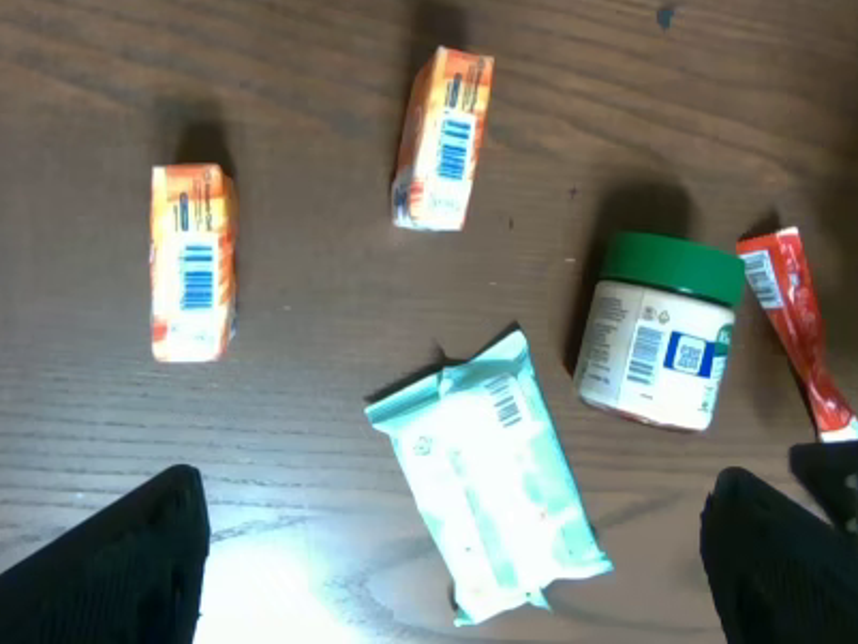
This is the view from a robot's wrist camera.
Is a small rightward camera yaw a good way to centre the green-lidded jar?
yes

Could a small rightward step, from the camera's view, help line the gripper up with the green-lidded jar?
yes

